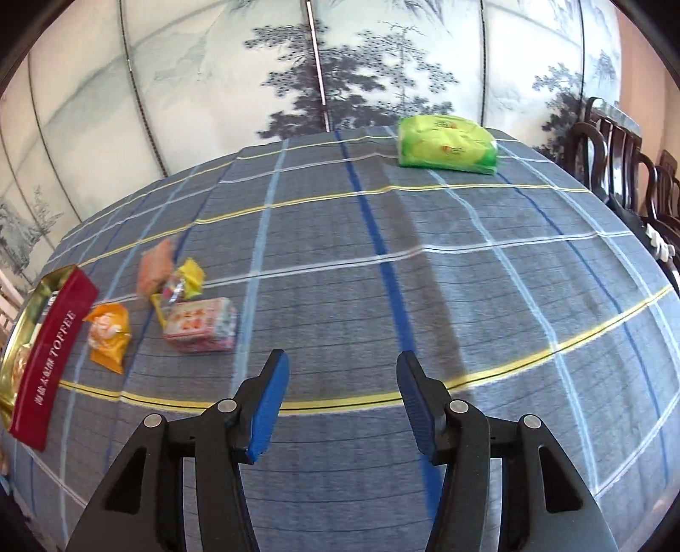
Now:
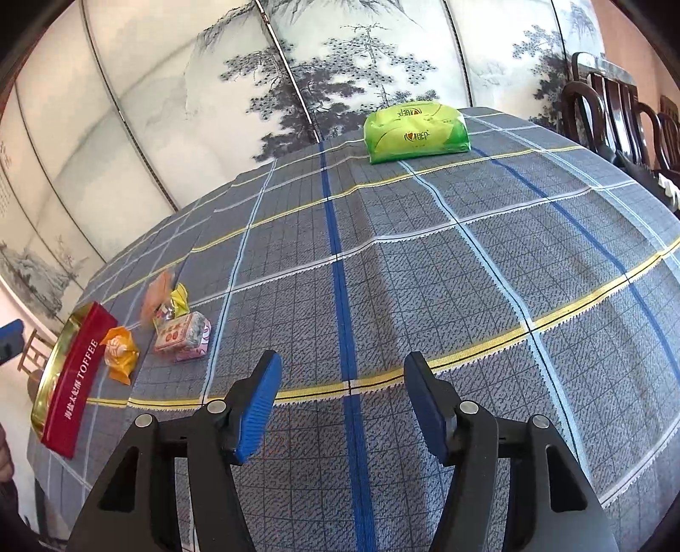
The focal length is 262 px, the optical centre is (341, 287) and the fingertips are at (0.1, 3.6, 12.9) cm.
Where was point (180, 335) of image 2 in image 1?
[205, 325]
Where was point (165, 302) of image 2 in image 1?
[173, 279]
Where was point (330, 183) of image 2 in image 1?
[358, 177]
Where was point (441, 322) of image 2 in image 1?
[492, 336]
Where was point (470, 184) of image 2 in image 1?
[499, 209]
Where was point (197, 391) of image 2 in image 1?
[223, 391]
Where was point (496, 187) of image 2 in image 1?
[521, 217]
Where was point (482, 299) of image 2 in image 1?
[521, 320]
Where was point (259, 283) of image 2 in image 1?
[294, 272]
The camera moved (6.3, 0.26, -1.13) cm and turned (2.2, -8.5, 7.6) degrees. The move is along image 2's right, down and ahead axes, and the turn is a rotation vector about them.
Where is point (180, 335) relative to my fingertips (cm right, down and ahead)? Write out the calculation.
Same point in image 1: (205, 325)
Lens distortion: too large to triangulate
Depth ~ 16.9 cm
Right of the camera ~ -12.1 cm
Down from the camera ~ 3.6 cm
From the fingertips = (right, down, depth) - fingertips = (-12.1, 3.6, 16.9) - (0.1, 3.6, 12.9) = (-12.2, 0.0, 4.0) cm
Would the fingertips close on that exact spot? no
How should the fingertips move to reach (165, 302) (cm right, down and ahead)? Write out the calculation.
Same point in image 1: (173, 279)
Lens distortion: too large to triangulate
Depth ~ 21.4 cm
Right of the camera ~ -17.1 cm
Down from the camera ~ 1.5 cm
From the fingertips = (right, down, depth) - fingertips = (-17.1, 1.5, 21.4) - (0.1, 3.6, 12.9) = (-17.2, -2.1, 8.5) cm
Would the fingertips close on that exact spot? no
